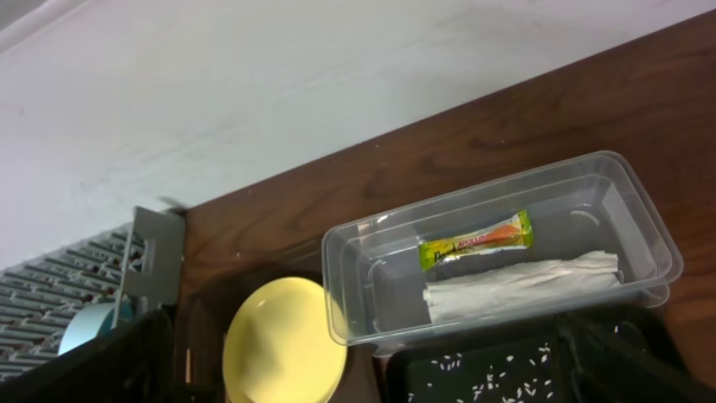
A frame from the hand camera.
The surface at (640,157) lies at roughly 17.6 in from the camera.
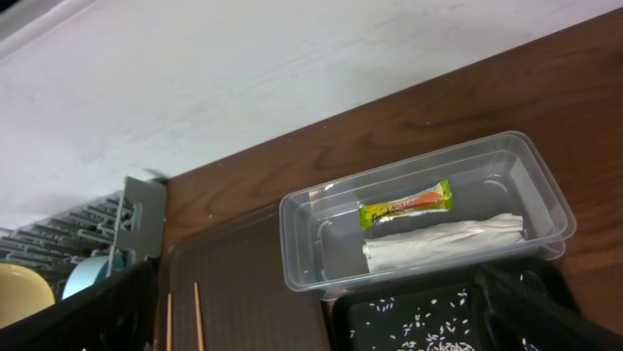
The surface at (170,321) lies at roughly 21.8 in from the camera.
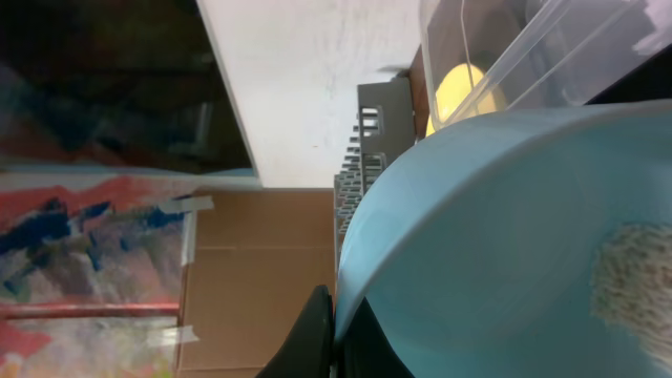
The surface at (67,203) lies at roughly 46.1 in from the camera.
